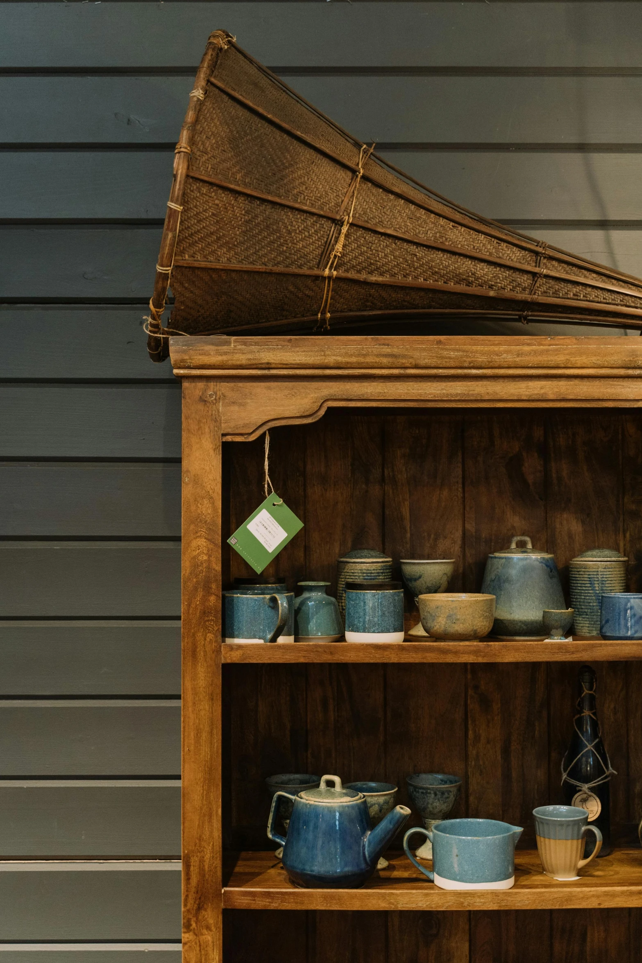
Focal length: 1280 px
What's the actual width across the string hanging tag at x=266, y=525?
Answer:
0.3 feet
Estimate the physical length of the string hanging tag at x=266, y=525 from the picture.
Answer:
0.7 feet
I'm wondering whether the dark glass bottle at x=589, y=766 is less wide than 0.2 feet. Reply YES or NO.
Answer:
NO
